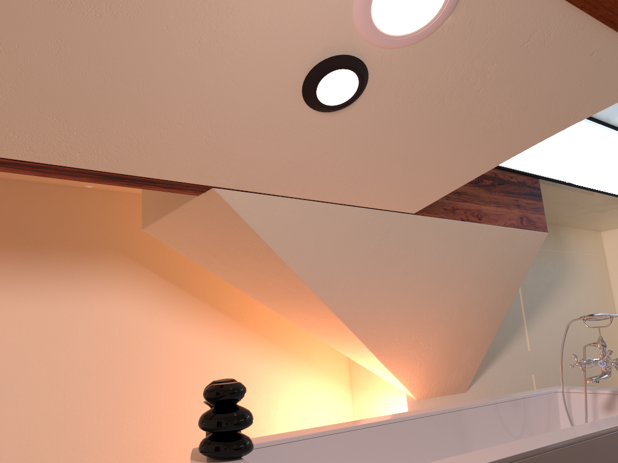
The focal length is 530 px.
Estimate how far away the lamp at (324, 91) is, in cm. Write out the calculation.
Edge pixels: (303, 83), (367, 83)
Physical size ≈ 21.9 cm
Apparent size = 367 - 303 = 64 px
Depth = focal length * physical size / apparent size = 530 * 21.9 / 64 = 181.4 cm
